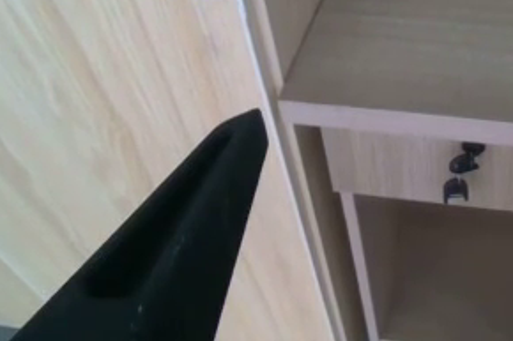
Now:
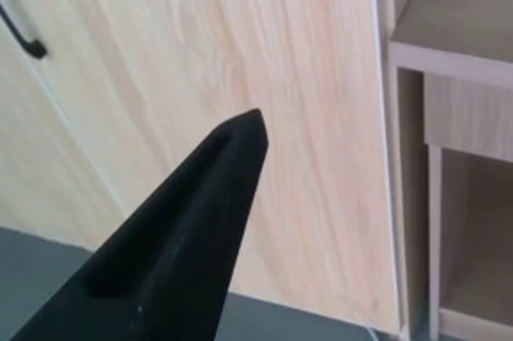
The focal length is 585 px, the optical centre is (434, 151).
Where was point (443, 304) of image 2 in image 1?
[382, 337]
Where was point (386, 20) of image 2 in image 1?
[272, 79]
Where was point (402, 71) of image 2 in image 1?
[298, 127]
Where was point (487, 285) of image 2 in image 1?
[425, 310]
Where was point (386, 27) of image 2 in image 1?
[273, 86]
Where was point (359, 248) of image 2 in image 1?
[286, 296]
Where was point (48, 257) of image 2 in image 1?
out of view
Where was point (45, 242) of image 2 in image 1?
out of view
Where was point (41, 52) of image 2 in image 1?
out of view
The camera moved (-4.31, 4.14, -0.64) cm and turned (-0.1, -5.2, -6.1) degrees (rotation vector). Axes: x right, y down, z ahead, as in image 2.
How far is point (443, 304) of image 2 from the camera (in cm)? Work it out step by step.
In image 1: (382, 337)
Lens distortion: small
Corrected for the turn = (382, 337) rotated by (0.1, 5.2, 6.1) degrees = (416, 331)
Parallax in x = 416 - 443 = -27 px
Pixels from centre = 416 - 434 = -18 px
Depth = (focal length · move right - pixels from centre · move ahead) / parallax = (585 · (-4.31) - (-18) · (-0.64)) / (-27) = (-2521.35 - 11.52) / (-27) = -2532.87 / (-27) = 93.8 cm
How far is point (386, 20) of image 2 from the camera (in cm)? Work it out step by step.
In image 1: (272, 79)
Lens distortion: small
Corrected for the turn = (272, 79) rotated by (0.1, 5.2, 6.1) degrees = (336, 66)
Parallax in x = 336 - 386 = -50 px
Pixels from centre = 336 - 434 = -98 px
Depth = (focal length · move right - pixels from centre · move ahead) / parallax = (585 · (-4.31) - (-98) · (-0.64)) / (-50) = (-2521.35 - 62.72) / (-50) = -2584.07 / (-50) = 51.7 cm
